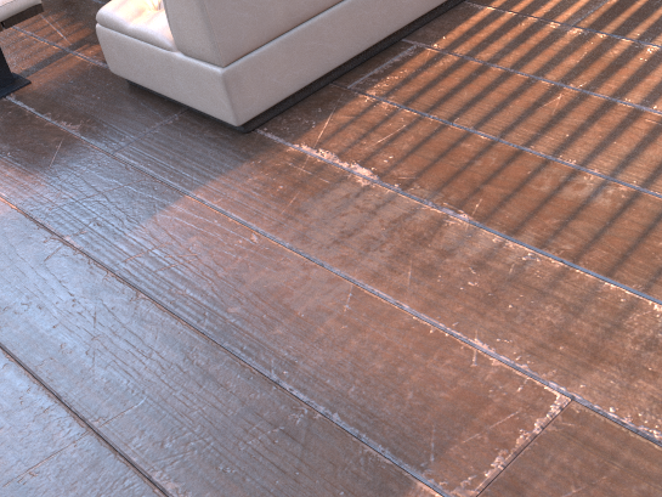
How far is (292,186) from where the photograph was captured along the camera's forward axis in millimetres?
3007

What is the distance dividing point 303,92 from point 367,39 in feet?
0.94

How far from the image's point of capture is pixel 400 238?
270 cm

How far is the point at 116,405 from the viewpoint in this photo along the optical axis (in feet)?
8.08

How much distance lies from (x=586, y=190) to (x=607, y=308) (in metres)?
0.45

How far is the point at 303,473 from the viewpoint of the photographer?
2.17m

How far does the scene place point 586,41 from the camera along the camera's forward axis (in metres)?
3.28

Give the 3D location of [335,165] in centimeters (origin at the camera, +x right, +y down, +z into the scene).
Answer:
(1, -23, 305)

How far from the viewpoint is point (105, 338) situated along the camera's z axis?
2663mm

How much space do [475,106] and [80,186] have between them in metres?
1.20

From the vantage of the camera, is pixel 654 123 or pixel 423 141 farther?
pixel 423 141

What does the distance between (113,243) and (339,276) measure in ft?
2.31

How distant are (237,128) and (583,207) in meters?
1.17

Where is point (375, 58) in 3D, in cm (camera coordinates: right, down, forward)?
(15, -62, 351)

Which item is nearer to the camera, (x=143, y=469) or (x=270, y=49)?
(x=143, y=469)

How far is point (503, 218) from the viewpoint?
2662 millimetres

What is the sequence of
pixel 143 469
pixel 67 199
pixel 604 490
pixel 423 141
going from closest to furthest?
pixel 604 490, pixel 143 469, pixel 423 141, pixel 67 199

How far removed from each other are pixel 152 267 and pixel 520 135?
3.43 ft

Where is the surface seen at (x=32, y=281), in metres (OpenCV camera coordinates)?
(-0.78, 0.08, 2.93)

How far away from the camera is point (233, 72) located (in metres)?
3.16

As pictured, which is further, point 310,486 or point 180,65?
point 180,65

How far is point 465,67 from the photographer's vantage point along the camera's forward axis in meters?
3.33

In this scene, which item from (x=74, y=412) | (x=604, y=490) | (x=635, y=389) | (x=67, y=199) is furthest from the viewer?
(x=67, y=199)
